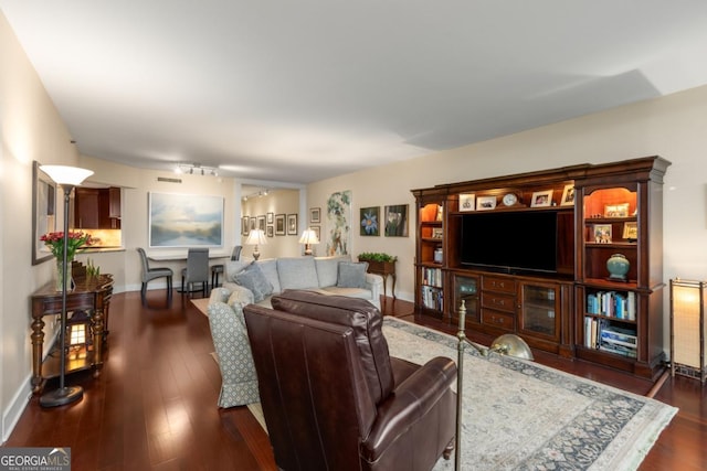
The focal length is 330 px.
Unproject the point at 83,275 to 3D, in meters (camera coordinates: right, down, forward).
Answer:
(-2.97, 0.44, 3.60)

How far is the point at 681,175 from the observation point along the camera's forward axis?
3111 mm

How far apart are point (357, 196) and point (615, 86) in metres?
4.73

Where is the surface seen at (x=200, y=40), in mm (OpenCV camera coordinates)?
(-1058, -1352, 2268)

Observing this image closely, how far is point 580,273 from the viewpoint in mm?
3361

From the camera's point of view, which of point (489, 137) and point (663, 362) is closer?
point (663, 362)

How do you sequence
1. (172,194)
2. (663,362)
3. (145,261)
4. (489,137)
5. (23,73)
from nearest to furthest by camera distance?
(23,73), (663,362), (489,137), (145,261), (172,194)

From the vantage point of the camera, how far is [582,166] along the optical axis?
3.30 m

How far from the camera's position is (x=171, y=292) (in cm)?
646

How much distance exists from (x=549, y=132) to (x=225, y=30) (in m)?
3.75

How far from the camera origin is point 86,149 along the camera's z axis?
533 cm

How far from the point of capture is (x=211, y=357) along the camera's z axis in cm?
331

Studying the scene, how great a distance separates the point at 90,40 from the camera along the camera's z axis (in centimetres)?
228

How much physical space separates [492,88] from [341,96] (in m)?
1.40

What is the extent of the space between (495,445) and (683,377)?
2.32 metres

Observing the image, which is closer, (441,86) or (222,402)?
(222,402)

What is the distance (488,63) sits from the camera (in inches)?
102

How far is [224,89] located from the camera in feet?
9.96

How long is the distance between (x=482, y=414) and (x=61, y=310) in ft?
11.2

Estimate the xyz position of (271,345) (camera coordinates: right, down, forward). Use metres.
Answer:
(-0.38, 0.51, 1.51)

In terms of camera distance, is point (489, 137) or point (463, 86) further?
point (489, 137)

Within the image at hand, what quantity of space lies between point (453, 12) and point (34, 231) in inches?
140

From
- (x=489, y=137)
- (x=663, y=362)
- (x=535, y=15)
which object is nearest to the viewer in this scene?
(x=535, y=15)
